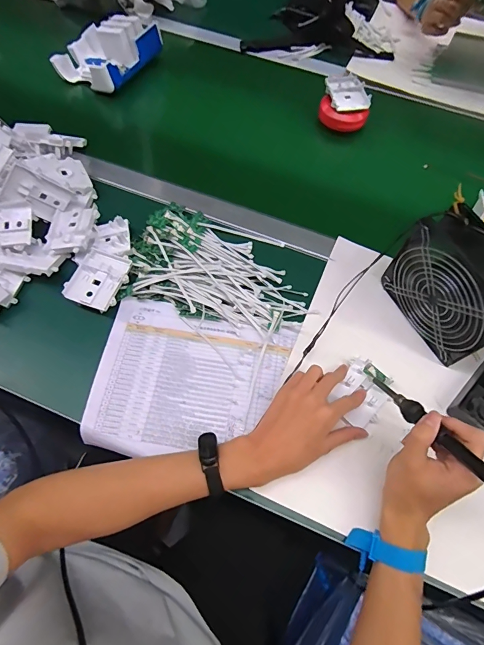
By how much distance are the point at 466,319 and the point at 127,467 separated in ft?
1.313

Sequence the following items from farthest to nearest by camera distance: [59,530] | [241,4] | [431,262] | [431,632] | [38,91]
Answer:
1. [241,4]
2. [38,91]
3. [431,632]
4. [431,262]
5. [59,530]

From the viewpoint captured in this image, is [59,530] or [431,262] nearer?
[59,530]

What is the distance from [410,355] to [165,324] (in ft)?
1.103

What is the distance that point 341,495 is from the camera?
0.420 meters

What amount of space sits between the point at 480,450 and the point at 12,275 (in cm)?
58.4

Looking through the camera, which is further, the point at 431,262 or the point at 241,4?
the point at 241,4

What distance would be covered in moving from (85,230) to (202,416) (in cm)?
30.4

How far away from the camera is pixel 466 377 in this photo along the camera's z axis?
1.596 feet

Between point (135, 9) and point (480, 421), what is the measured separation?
3.237ft

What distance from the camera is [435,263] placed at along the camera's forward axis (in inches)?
16.67

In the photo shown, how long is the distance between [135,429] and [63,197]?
349 mm

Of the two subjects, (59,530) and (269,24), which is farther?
(269,24)

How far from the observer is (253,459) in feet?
1.274

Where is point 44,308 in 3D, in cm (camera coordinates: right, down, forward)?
(-27.8, -2.0, 52.2)

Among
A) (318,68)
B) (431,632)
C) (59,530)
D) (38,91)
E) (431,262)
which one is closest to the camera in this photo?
(59,530)

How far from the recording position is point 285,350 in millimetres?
492

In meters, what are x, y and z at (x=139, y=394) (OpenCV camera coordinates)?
(-0.127, 0.089, 0.458)

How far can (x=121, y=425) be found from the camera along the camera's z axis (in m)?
0.443

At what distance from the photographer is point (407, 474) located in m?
0.358

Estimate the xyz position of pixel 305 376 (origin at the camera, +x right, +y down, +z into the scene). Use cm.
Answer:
(7.4, 6.4, 43.3)

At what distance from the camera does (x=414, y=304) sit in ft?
1.582

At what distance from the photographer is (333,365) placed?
1.578 ft
